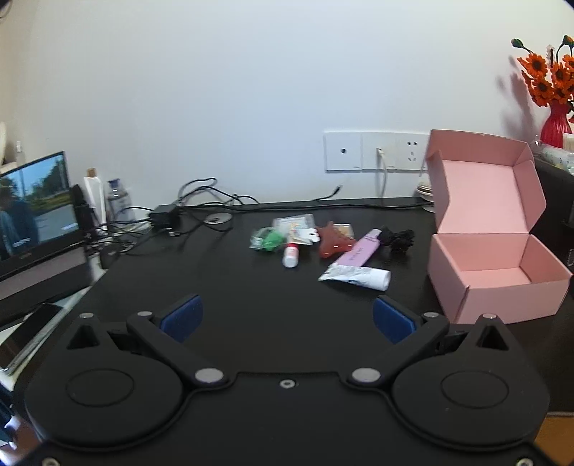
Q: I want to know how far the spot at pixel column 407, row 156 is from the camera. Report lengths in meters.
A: around 0.577 meters
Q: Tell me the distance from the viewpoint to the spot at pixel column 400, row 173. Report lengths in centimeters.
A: around 59.9 centimeters
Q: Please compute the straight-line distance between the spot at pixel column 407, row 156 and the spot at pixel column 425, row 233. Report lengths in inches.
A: around 9.5 inches
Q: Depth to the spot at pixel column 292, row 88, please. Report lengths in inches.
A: around 21.3 inches
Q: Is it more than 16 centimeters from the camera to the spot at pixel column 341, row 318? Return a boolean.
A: true
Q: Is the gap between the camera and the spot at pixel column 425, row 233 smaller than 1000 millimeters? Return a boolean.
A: true
